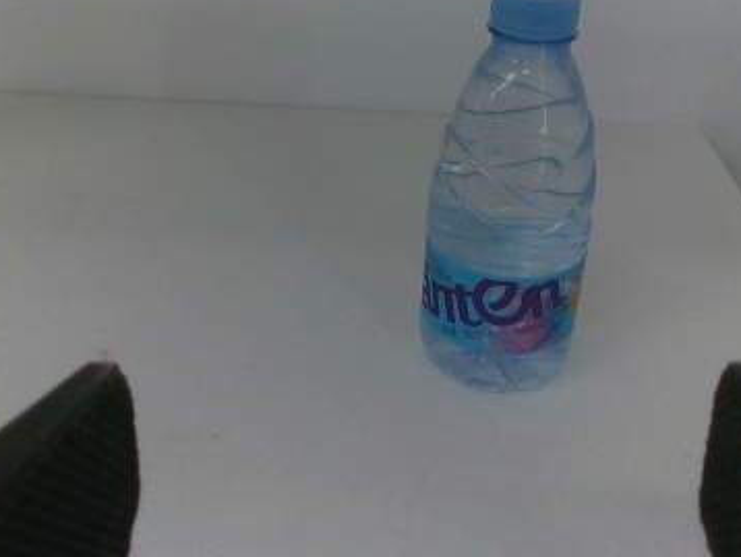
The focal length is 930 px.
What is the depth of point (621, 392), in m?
0.405
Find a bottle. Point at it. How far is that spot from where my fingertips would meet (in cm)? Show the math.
Where the fingertips would meet: pixel (424, 433), depth ≈ 11.9 cm
Bottle: pixel (512, 177), depth ≈ 35.0 cm
Forward = object depth - fingertip depth = 35.0 - 11.9 = 23.1 cm
Right of the fingertips ≈ 4.6 cm
Down from the fingertips ≈ -3.4 cm
Distance = sqrt(forward^2 + right^2 + down^2) = sqrt(23.1^2 + 4.6^2 + (-3.4)^2) = 23.8 cm
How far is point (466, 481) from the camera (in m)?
0.355
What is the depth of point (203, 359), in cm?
40.9
